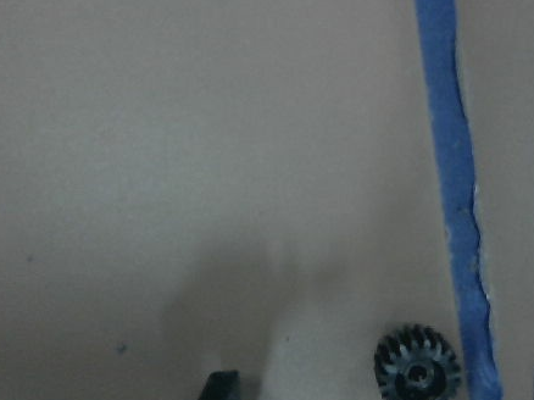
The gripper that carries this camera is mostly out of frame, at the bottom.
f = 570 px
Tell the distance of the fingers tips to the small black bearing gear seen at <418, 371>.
About 0.015 m straight-line.
